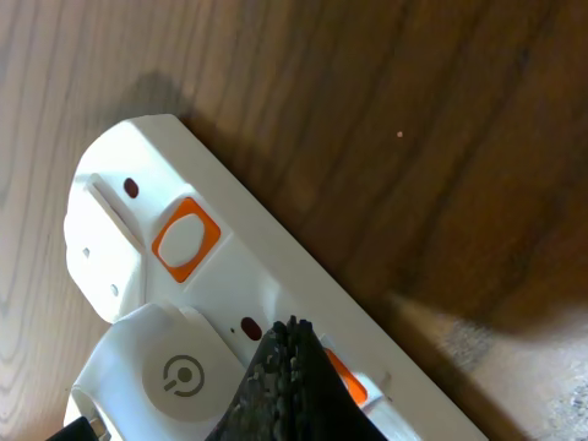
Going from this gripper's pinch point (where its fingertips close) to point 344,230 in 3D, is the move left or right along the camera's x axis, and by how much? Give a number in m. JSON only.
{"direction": "right", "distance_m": 0.019}

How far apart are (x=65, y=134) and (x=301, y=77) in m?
0.138

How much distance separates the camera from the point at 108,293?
138 millimetres

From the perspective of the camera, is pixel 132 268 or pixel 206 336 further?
pixel 132 268

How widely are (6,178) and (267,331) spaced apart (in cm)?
23.6

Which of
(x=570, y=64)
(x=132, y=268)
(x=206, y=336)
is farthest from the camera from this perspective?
(x=132, y=268)

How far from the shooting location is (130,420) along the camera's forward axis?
0.083m

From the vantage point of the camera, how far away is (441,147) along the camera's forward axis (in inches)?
3.46

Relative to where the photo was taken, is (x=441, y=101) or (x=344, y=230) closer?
(x=441, y=101)

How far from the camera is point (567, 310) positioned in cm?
8.3

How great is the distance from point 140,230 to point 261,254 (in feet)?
0.130

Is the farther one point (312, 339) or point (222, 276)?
point (222, 276)

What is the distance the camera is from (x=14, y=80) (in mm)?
199

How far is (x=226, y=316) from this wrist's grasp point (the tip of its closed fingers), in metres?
0.020

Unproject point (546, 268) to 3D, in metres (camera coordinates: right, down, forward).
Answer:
(0.051, 0.010, 0.083)

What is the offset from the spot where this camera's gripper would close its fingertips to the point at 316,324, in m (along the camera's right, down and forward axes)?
(0.011, -0.009, 0.005)

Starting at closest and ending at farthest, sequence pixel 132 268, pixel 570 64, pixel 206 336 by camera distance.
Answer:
1. pixel 570 64
2. pixel 206 336
3. pixel 132 268

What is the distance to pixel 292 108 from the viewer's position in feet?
0.350

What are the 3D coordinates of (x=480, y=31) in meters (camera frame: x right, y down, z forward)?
(0.036, -0.036, 0.077)

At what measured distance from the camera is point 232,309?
4.21 inches

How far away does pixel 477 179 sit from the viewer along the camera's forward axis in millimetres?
86

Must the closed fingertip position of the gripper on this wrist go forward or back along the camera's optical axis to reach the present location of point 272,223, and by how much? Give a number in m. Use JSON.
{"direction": "forward", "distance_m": 0.022}

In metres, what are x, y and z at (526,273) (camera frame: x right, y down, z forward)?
(0.049, 0.011, 0.086)

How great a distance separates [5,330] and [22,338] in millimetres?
43

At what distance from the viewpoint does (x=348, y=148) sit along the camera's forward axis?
101mm

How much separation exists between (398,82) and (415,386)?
7.3 cm

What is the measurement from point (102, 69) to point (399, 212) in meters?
0.128
